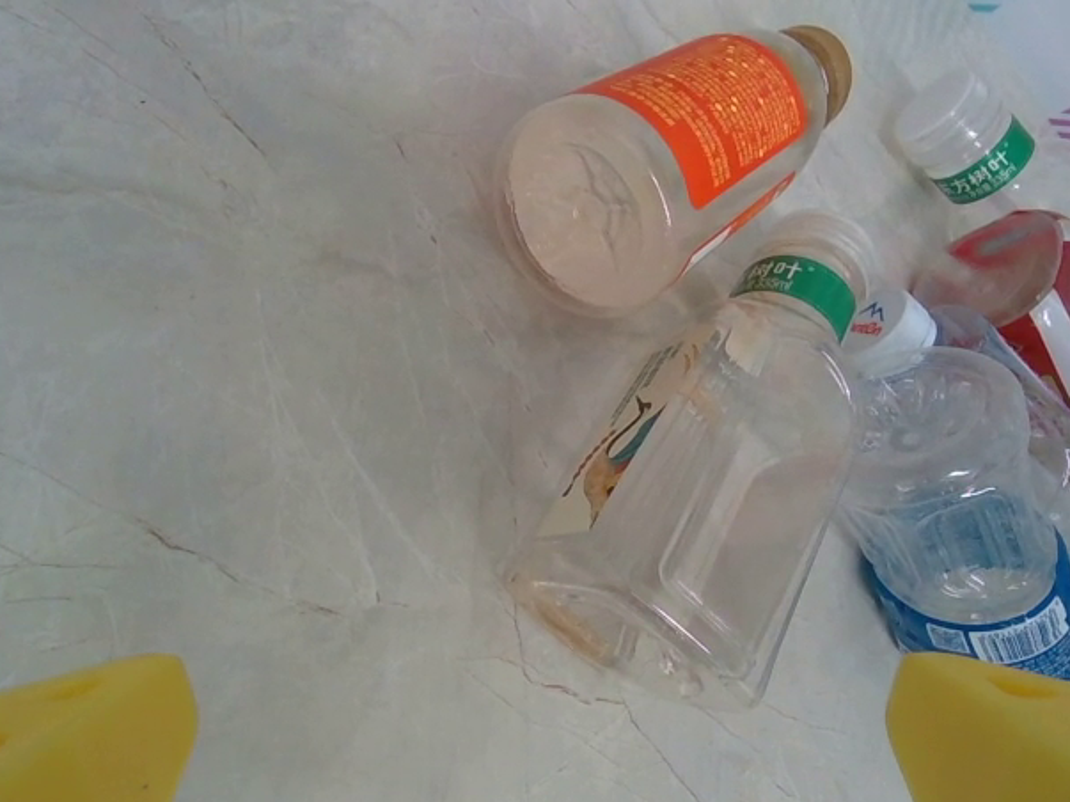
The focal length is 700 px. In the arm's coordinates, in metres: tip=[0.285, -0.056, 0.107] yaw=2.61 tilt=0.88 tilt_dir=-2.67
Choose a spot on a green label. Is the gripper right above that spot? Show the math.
Green label: at (1008, 158)
Spot straight below the gripper: (333, 655)
Offset right in the image ≈ 0.273 m
Offset up in the image ≈ 0.205 m
Image right, in the arm's axes = (cos(yaw), sin(yaw)) = (cos(2.61), sin(2.61)) = (-0.862, 0.507)
Image up, in the arm's axes = (-sin(yaw), cos(yaw)) = (-0.507, -0.862)
Move = offset right * image right + offset up * image up = 0.273 * (-0.862, 0.507) + 0.205 * (-0.507, -0.862) = (-0.339, -0.038) m
Target = tip + move = (0.285, -0.056) + (-0.339, -0.038) = (-0.054, -0.094) m
Distance to move = sqrt((-0.339)^2 + (-0.038)^2) = 0.341 m
Lined up (within 0.02 m)? 0.341 >= 0.02, so no
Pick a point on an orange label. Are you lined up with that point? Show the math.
Orange label: at (719, 96)
Spot straight below the gripper: (333, 655)
Offset right in the image ≈ 0.072 m
Offset up in the image ≈ 0.141 m
Image right, in the arm's axes = (cos(yaw), sin(yaw)) = (cos(2.61), sin(2.61)) = (-0.862, 0.507)
Image up, in the arm's axes = (-sin(yaw), cos(yaw)) = (-0.507, -0.862)
Move = offset right * image right + offset up * image up = 0.072 * (-0.862, 0.507) + 0.141 * (-0.507, -0.862) = (-0.134, -0.085) m
Target = tip + move = (0.285, -0.056) + (-0.134, -0.085) = (0.151, -0.141) m
Distance to move = sqrt((-0.134)^2 + (-0.085)^2) = 0.159 m
Lined up (within 0.02 m)? 0.159 >= 0.02, so no
